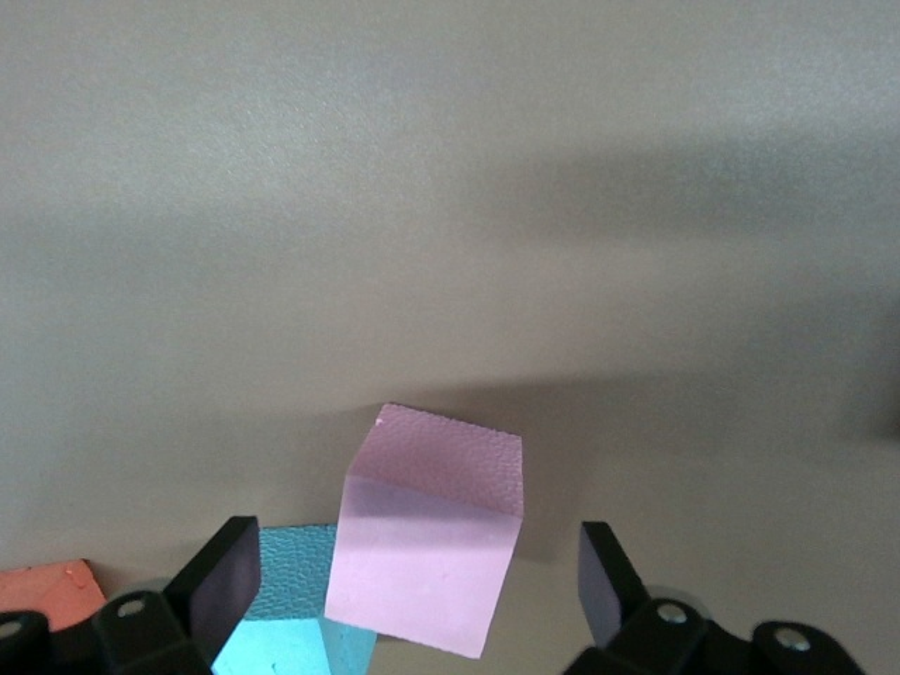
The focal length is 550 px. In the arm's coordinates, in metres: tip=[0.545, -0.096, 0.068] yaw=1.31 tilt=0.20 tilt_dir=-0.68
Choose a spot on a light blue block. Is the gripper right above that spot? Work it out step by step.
Light blue block: pixel (288, 605)
Spot straight below the gripper: (427, 518)
Gap right in the picture ~ -0.057 m
Gap up in the picture ~ -0.047 m
Picture right, in the arm's axes = (cos(yaw), sin(yaw)) = (cos(1.31), sin(1.31)) = (0.258, 0.966)
Picture up, in the arm's axes = (-sin(yaw), cos(yaw)) = (-0.966, 0.258)
Move = gap right * picture right + gap up * picture up = -0.057 * (0.258, 0.966) + (-0.047) * (-0.966, 0.258) = (0.031, -0.067) m
Goal = tip + move = (0.545, -0.096) + (0.031, -0.067) = (0.576, -0.163) m
Distance to move = sqrt(0.031**2 + (-0.067)**2) = 0.074 m
Lined up (within 0.02 m)? 0.074 >= 0.02, so no
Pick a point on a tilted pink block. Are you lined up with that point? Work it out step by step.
Tilted pink block: pixel (429, 542)
Spot straight below the gripper: (427, 518)
Gap right in the picture ~ 0.000 m
Gap up in the picture ~ -0.009 m
Picture right, in the arm's axes = (cos(yaw), sin(yaw)) = (cos(1.31), sin(1.31)) = (0.258, 0.966)
Picture up, in the arm's axes = (-sin(yaw), cos(yaw)) = (-0.966, 0.258)
Move = gap right * picture right + gap up * picture up = 0.000 * (0.258, 0.966) + (-0.009) * (-0.966, 0.258) = (0.009, -0.002) m
Goal = tip + move = (0.545, -0.096) + (0.009, -0.002) = (0.554, -0.098) m
Distance to move = sqrt(0.009**2 + (-0.002)**2) = 0.009 m
Lined up (within 0.02 m)? 0.009 < 0.02, so yes
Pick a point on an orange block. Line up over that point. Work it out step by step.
Orange block: pixel (49, 591)
Spot straight below the gripper: (427, 518)
Gap right in the picture ~ -0.187 m
Gap up in the picture ~ -0.074 m
Picture right, in the arm's axes = (cos(yaw), sin(yaw)) = (cos(1.31), sin(1.31)) = (0.258, 0.966)
Picture up, in the arm's axes = (-sin(yaw), cos(yaw)) = (-0.966, 0.258)
Move = gap right * picture right + gap up * picture up = -0.187 * (0.258, 0.966) + (-0.074) * (-0.966, 0.258) = (0.023, -0.200) m
Goal = tip + move = (0.545, -0.096) + (0.023, -0.200) = (0.568, -0.296) m
Distance to move = sqrt(0.023**2 + (-0.200)**2) = 0.201 m
Lined up before moving (within 0.02 m)? 0.201 >= 0.02, so no
